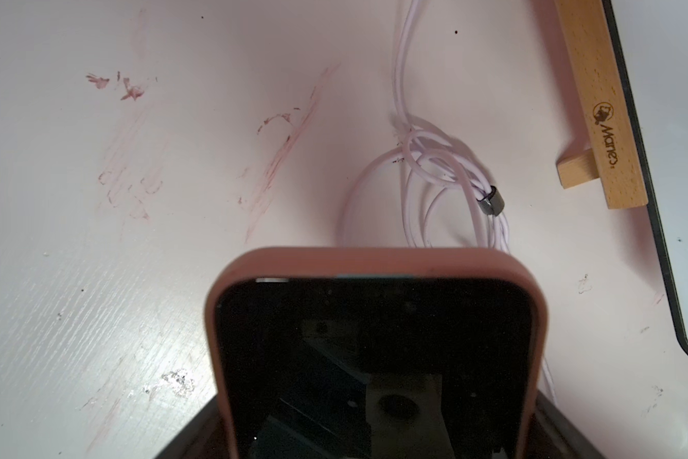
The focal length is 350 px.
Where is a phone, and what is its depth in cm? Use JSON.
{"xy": [377, 350], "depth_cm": 7.7}
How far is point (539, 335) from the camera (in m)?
0.073
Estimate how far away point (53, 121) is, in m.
0.173
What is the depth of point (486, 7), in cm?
23.5
